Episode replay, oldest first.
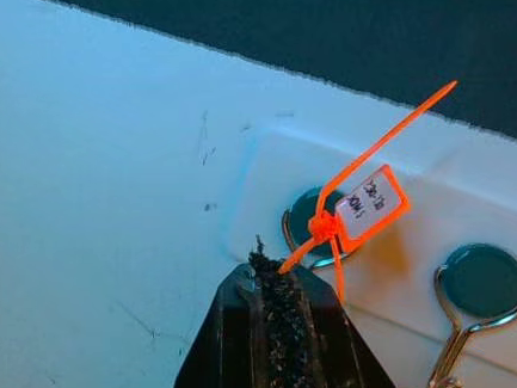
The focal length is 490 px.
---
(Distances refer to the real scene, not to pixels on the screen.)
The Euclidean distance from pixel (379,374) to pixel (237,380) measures 2.3 cm.
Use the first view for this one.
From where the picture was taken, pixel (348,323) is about 8.5 cm away.
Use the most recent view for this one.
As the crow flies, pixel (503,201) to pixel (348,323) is 6.2 cm.
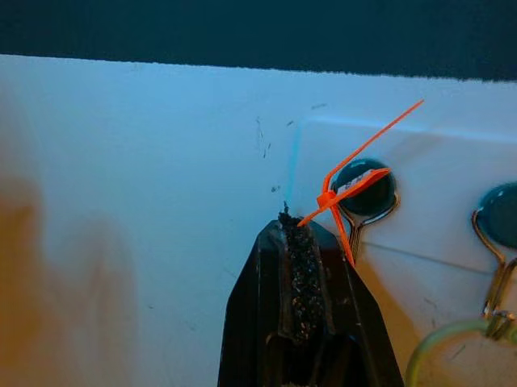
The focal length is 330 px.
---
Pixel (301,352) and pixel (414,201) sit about 5.6 cm from each other.
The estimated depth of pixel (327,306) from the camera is 6.9 cm.
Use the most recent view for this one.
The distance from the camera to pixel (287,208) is 11.3 cm.
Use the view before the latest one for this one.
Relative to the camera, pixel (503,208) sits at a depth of 12.4 cm.
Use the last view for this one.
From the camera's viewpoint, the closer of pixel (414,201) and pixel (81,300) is pixel (414,201).
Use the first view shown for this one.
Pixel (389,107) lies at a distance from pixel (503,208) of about 3.8 cm.
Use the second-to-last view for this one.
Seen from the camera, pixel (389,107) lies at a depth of 13.3 cm.
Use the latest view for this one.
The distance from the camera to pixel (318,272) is 7.7 cm.
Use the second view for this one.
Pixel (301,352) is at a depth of 6.5 cm.
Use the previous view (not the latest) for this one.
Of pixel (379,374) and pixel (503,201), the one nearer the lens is pixel (379,374).
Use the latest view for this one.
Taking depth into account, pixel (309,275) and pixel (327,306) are 0.8 cm apart.
